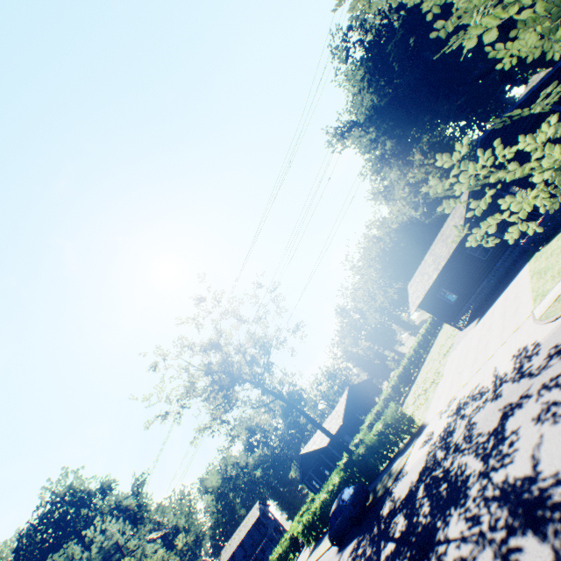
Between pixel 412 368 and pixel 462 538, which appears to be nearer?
pixel 462 538

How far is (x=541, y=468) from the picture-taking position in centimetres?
609

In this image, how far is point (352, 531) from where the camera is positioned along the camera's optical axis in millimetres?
17859

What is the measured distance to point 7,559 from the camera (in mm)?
29156

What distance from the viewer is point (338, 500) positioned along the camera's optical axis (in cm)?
1825

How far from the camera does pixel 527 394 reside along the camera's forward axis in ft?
27.9

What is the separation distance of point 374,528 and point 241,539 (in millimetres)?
57444

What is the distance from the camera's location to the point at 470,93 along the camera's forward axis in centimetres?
4494

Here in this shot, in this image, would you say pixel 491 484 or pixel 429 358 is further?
pixel 429 358

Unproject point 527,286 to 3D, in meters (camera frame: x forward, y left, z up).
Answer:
(15.91, -13.99, -0.32)

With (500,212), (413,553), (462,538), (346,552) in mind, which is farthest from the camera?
(500,212)

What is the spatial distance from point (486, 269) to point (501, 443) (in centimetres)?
2090

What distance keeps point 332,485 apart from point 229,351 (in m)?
15.1

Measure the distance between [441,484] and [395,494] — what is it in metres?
5.41

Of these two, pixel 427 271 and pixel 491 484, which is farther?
pixel 427 271

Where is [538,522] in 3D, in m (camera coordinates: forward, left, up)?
(5.29, -4.87, -4.57)

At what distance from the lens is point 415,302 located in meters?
28.5

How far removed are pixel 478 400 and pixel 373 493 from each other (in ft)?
37.1

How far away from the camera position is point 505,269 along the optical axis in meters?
23.8

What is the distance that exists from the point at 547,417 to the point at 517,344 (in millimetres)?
5740

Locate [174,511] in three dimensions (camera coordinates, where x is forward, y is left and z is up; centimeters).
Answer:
(3522, 1326, -2900)

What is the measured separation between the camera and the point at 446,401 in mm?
16422

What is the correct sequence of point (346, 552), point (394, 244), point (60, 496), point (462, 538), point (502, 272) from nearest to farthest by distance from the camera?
point (462, 538) < point (346, 552) < point (502, 272) < point (60, 496) < point (394, 244)
